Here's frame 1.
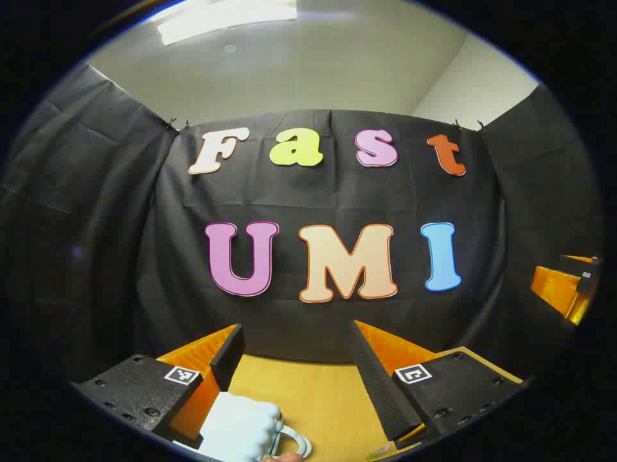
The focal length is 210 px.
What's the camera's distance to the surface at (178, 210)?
74.2 cm.
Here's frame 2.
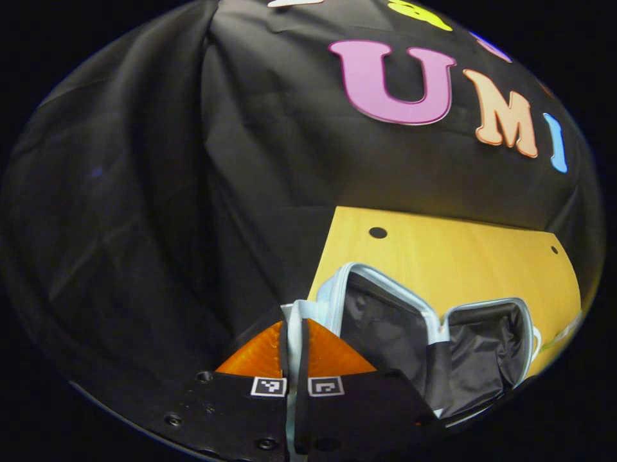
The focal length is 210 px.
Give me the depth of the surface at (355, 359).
8.3 cm.
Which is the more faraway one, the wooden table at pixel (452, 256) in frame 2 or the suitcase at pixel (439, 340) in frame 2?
The wooden table.
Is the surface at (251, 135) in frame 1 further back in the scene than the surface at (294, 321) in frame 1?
Yes.
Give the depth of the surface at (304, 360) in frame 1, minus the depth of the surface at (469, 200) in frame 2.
9.4 cm.
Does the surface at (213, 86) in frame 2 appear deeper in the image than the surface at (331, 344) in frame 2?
Yes.
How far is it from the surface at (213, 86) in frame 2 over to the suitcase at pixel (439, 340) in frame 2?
81.8 cm.
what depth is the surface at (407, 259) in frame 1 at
67.7 cm.
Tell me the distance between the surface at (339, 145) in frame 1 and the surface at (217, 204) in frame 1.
56.3 cm.
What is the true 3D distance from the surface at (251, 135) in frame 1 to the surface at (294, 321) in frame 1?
89.5 cm.
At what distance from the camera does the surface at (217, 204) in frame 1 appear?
74.0 cm.
